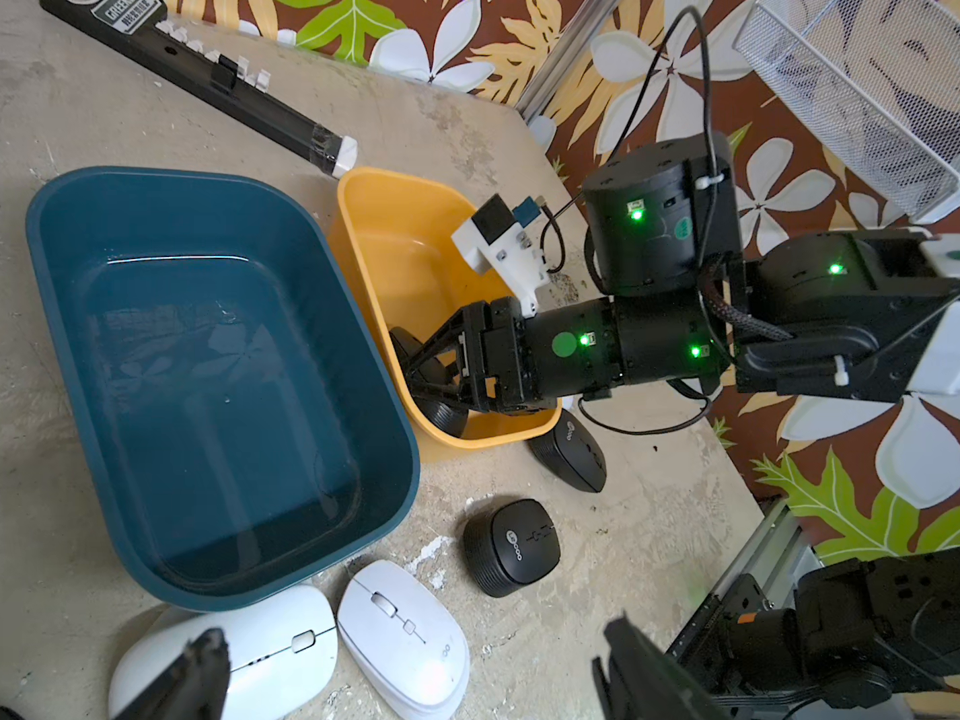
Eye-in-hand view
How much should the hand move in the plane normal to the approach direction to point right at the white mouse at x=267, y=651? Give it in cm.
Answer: left by 8.1 cm and down by 12.4 cm
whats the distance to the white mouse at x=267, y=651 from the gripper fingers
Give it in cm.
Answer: about 17.2 cm
